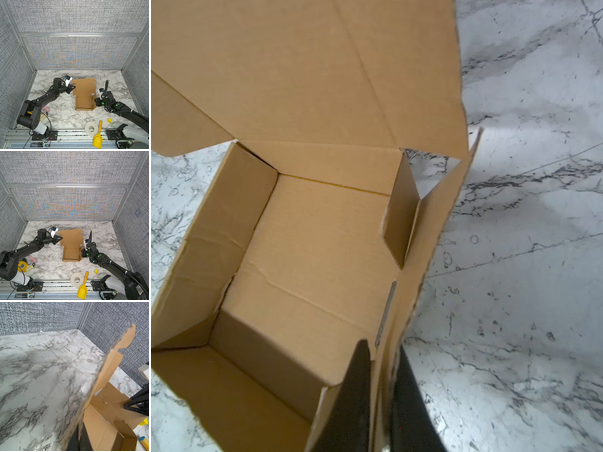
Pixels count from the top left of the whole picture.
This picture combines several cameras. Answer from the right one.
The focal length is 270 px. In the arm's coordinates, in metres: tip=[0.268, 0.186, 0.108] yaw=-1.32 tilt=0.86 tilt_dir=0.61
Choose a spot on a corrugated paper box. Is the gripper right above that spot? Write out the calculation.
Corrugated paper box: at (308, 231)
Where the gripper would land: (432, 327)
Offset right in the image ~ -0.096 m
Offset up in the image ~ 0.068 m
Image right, in the arm's axes = (cos(yaw), sin(yaw)) = (cos(-1.32), sin(-1.32)) = (0.248, -0.969)
Image up, in the arm's axes = (-sin(yaw), cos(yaw)) = (0.969, 0.248)
Move = offset right * image right + offset up * image up = -0.096 * (0.248, -0.969) + 0.068 * (0.969, 0.248) = (0.042, 0.110) m
New position = tip + move = (0.268, 0.186) + (0.042, 0.110) = (0.310, 0.296) m
Distance to move = sqrt(0.042**2 + 0.110**2) = 0.118 m
Lined up (within 0.02 m)? 0.118 >= 0.02, so no
